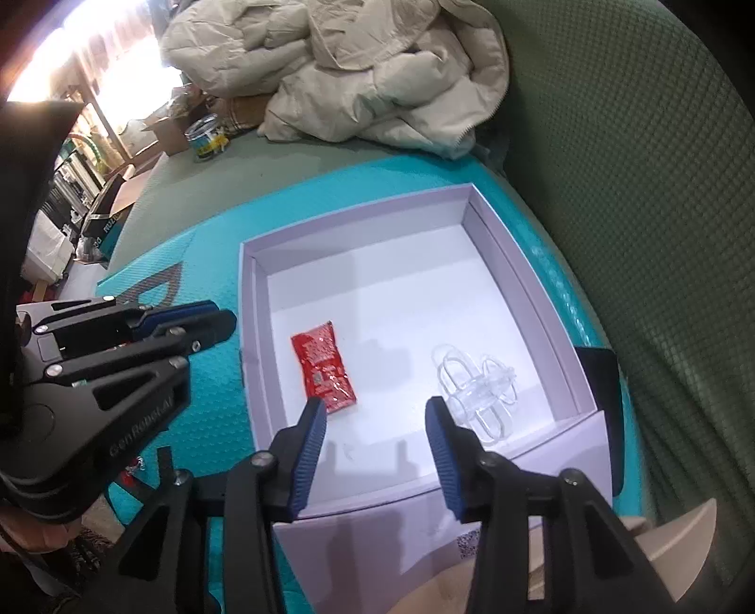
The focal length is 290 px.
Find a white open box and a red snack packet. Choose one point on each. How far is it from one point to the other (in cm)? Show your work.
White open box: pixel (358, 221), depth: about 24.9 cm
Red snack packet: pixel (323, 366), depth: about 22.8 cm
Gap in the image plane: about 12.8 cm
Depth gap = 24.9 - 22.8 = 2.1 cm
Total distance = sqrt(gap in the image plane^2 + depth gap^2) = sqrt(12.8^2 + 2.1^2) = 13.0 cm
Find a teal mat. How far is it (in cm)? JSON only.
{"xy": [198, 246], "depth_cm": 32.0}
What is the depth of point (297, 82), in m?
0.338
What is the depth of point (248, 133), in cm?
47.4
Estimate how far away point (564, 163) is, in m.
0.232
